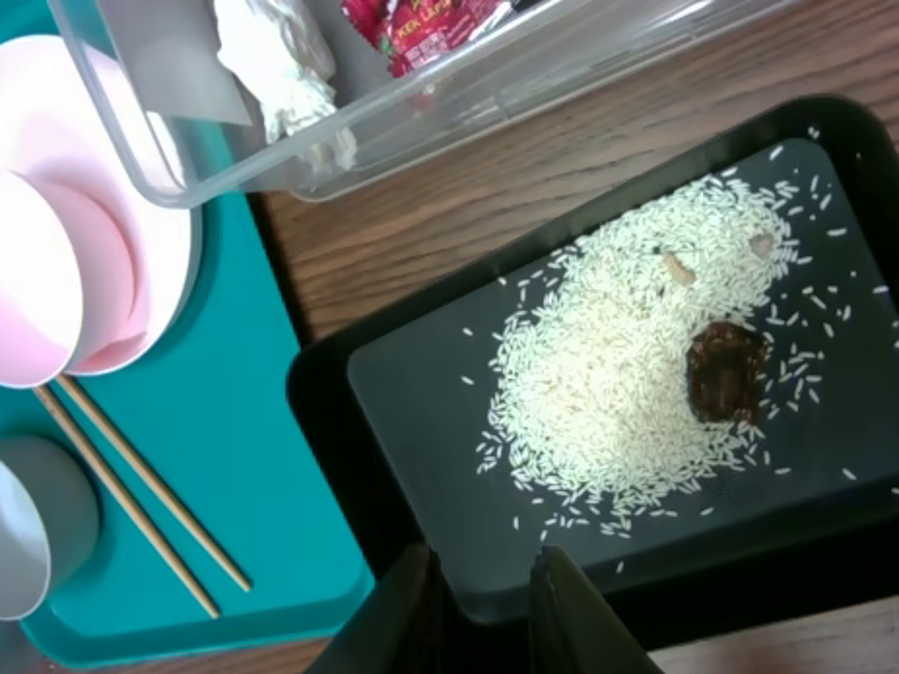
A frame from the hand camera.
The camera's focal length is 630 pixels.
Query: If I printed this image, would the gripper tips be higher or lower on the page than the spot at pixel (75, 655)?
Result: higher
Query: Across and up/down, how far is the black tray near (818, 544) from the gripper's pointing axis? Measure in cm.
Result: right: 14.8 cm, down: 12.4 cm
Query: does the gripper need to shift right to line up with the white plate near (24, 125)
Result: no
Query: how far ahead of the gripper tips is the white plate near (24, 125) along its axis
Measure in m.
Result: around 0.313 m
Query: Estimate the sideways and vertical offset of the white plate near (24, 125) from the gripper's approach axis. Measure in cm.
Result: left: 27.1 cm, up: 3.8 cm
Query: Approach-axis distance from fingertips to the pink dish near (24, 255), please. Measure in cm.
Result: around 29.2 cm
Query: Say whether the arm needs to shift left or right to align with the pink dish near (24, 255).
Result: left
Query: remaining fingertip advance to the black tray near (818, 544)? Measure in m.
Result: around 0.145 m
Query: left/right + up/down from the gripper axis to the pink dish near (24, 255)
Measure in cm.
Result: left: 27.9 cm, down: 3.5 cm
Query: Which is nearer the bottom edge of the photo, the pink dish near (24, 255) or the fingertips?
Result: the fingertips
